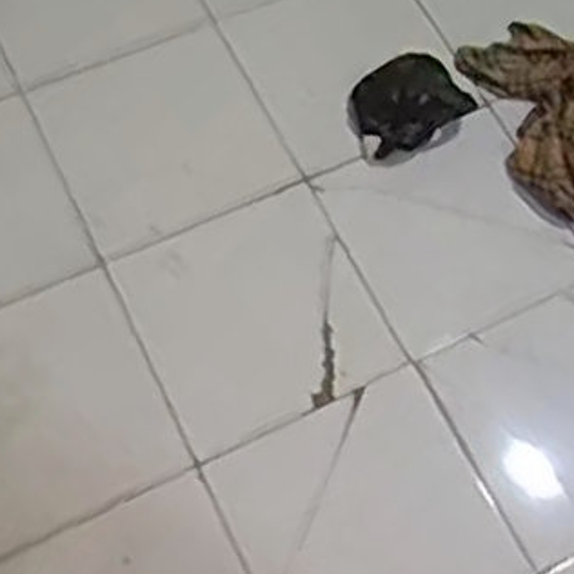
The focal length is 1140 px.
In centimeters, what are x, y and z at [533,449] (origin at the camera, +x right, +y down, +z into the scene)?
(31.9, 21.0, 147.3)

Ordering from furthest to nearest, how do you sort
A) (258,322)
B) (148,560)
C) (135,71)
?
(135,71) > (258,322) > (148,560)

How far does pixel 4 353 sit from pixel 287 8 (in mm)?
682

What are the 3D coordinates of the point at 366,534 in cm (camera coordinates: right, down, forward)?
(9.8, 30.7, 142.4)

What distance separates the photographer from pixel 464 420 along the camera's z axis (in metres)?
1.477

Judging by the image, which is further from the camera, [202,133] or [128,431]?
[202,133]

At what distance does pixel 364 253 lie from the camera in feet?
5.342

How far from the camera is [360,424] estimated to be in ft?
4.853

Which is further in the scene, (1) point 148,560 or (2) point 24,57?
(2) point 24,57

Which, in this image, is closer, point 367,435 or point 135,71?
point 367,435

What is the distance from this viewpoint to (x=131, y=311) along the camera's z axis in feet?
4.955

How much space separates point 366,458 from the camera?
145.6 cm

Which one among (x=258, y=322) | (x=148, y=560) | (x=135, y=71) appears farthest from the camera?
(x=135, y=71)

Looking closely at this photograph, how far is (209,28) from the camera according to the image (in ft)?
5.677

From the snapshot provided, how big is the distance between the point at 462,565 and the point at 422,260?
445mm

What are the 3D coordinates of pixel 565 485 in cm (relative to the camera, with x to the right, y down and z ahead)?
(35.7, 25.4, 145.7)

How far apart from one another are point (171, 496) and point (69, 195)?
475 millimetres

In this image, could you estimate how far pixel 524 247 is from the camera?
5.315ft

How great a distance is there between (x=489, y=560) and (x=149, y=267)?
58.6 cm

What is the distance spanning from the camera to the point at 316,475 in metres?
1.449

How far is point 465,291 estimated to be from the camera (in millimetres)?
1643

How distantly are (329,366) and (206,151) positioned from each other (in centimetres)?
37.4

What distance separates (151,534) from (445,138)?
2.248 feet
